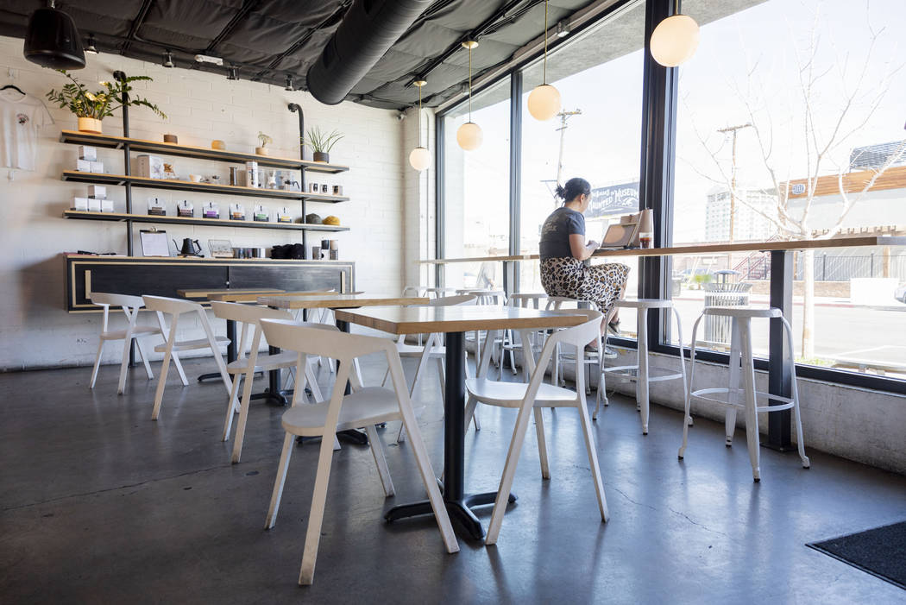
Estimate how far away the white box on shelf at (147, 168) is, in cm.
546.1
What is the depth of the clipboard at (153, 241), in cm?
556.2
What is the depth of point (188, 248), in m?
5.625
